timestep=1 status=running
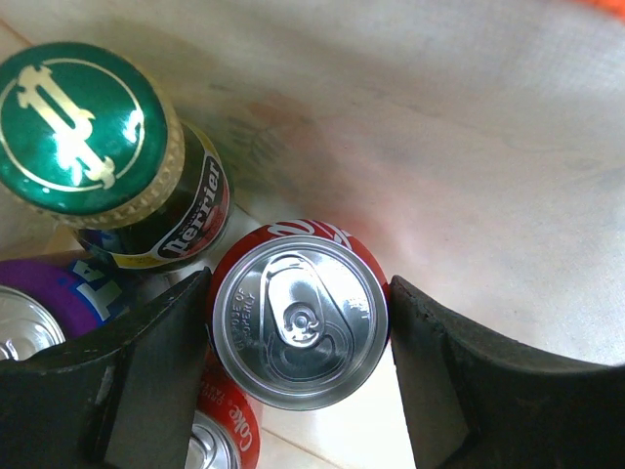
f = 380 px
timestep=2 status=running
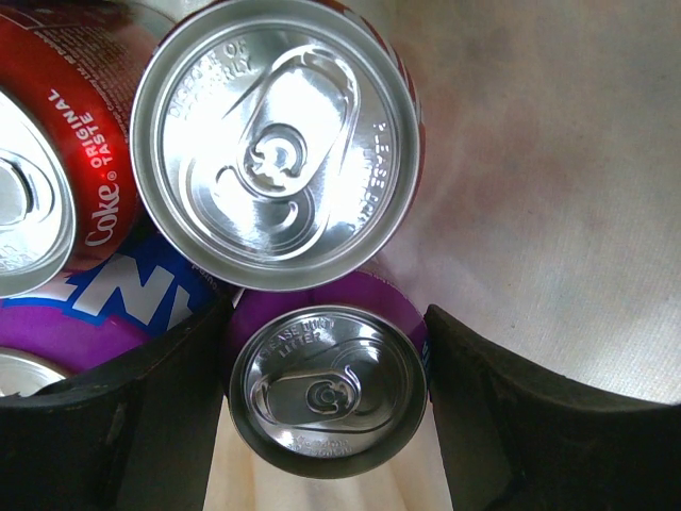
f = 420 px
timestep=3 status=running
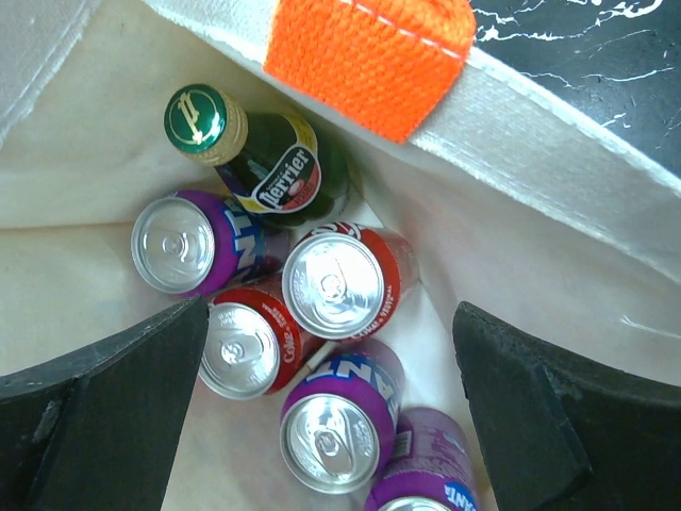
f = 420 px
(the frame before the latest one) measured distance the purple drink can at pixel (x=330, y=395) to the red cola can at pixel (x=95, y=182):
0.08 m
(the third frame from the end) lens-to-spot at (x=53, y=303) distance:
0.13 m
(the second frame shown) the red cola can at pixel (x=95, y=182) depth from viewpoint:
0.09 m
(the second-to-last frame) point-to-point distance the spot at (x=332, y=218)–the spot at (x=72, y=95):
0.06 m
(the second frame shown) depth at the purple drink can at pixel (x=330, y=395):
0.11 m
